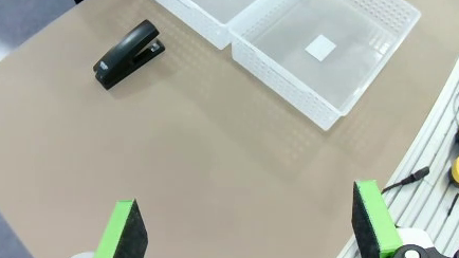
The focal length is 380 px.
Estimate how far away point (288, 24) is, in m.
0.67
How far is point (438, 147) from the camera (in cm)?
71.6
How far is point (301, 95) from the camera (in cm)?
54.0
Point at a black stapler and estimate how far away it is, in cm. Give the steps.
Position in the image: (138, 48)
Edges: (96, 78), (158, 32)
Size in pixels = √((158 − 96)² + (78 − 32)²) = 77 px
Physical size ≈ 11.7 cm
Depth = focal length × physical size ÷ size in pixels = 380 × 11.7 ÷ 77 = 57.7 cm
